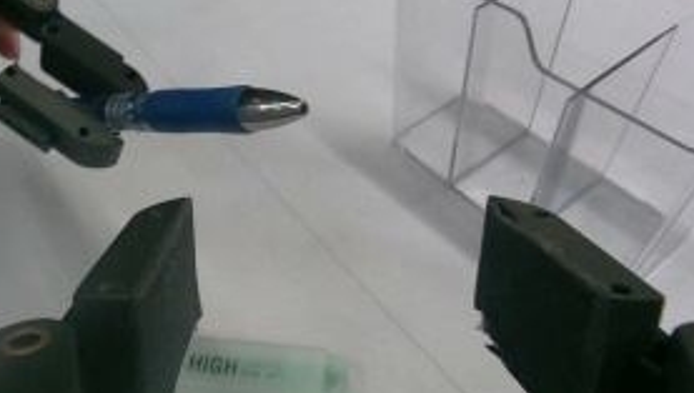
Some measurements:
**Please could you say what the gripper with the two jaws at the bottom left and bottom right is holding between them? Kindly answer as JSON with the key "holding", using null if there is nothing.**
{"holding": null}

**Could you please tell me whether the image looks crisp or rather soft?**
The image looks rather soft, with fine details slightly blurred.

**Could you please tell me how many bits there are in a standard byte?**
Eight bits

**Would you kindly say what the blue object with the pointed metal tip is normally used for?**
It is a pen, normally used for writing.

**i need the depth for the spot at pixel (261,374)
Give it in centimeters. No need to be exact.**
It's roughly 19 cm from the lens.

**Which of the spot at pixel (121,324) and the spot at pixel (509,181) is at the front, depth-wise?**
Should be the spot at pixel (121,324).

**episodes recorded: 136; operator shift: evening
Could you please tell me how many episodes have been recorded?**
136 episodes

